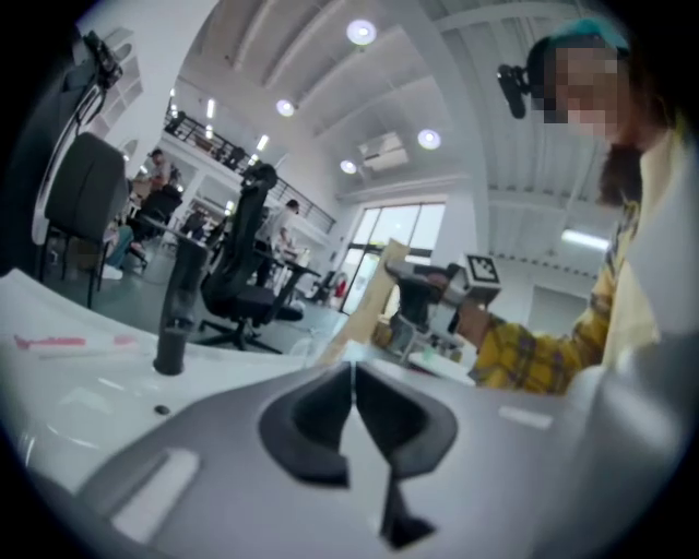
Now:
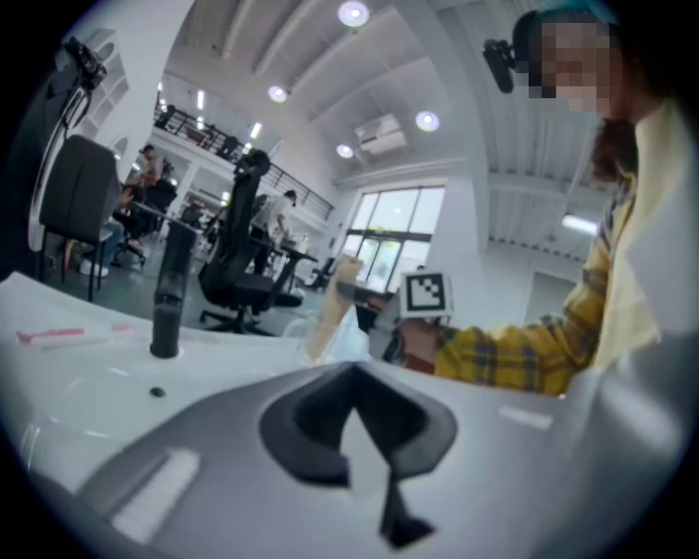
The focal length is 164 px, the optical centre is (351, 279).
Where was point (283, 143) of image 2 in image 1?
[288, 156]
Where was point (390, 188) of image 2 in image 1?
[391, 204]
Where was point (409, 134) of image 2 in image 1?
[410, 152]
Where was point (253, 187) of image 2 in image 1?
[260, 200]
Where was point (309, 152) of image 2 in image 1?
[313, 166]
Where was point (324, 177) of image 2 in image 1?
[327, 191]
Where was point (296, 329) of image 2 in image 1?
[302, 347]
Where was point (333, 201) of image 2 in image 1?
[335, 215]
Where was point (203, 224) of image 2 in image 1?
[206, 232]
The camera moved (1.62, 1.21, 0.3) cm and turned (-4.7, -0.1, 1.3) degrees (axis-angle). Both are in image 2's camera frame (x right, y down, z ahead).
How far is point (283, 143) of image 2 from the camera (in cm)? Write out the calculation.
Same point in image 1: (288, 156)
Lens distortion: too large to triangulate
Depth ≈ 453.9 cm
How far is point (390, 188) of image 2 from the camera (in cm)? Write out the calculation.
Same point in image 1: (391, 204)
Lens distortion: too large to triangulate
Depth ≈ 525.5 cm
